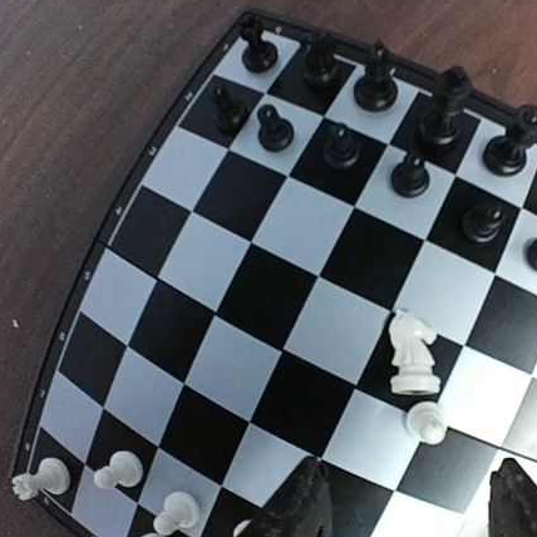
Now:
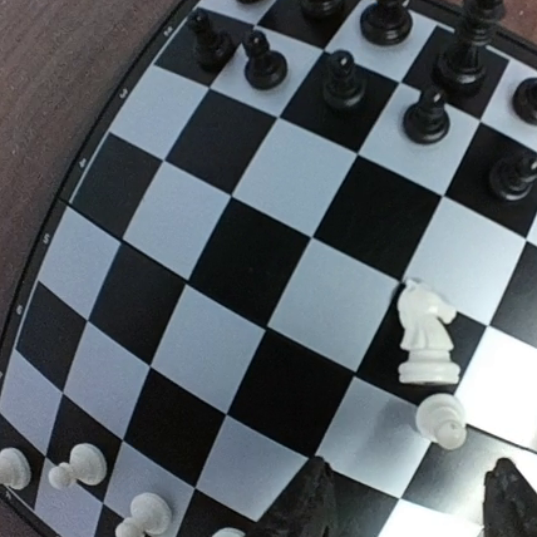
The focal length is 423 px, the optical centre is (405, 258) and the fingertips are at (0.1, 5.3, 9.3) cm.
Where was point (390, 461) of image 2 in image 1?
[386, 458]
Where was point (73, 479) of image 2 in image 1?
[114, 481]
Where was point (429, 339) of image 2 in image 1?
[415, 356]
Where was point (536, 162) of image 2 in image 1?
[498, 212]
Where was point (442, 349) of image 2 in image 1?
[425, 365]
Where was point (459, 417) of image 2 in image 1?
[440, 419]
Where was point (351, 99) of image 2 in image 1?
[348, 161]
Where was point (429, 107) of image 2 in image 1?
[411, 169]
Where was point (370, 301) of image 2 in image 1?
[367, 327]
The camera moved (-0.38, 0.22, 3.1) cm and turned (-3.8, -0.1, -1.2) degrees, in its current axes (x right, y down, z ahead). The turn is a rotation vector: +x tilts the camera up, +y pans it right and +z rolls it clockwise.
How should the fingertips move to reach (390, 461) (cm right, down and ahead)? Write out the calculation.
In image 1: (386, 458)
Lens distortion: too large to triangulate
Depth ≈ 12.6 cm
Right of the camera ≈ -0.5 cm
Down from the camera ≈ 6.5 cm
From the fingertips = (right, down, depth) - fingertips = (-0.5, 6.5, 12.6) - (0.1, 5.3, 9.3) = (-0.6, 1.2, 3.3) cm
Between the fingers? no
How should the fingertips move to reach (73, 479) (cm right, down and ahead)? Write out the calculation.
In image 1: (114, 481)
Lens distortion: too large to triangulate
Depth ≈ 9.9 cm
Right of the camera ≈ -11.2 cm
Down from the camera ≈ 7.5 cm
From the fingertips = (right, down, depth) - fingertips = (-11.2, 7.5, 9.9) - (0.1, 5.3, 9.3) = (-11.3, 2.2, 0.6) cm
Between the fingers? no
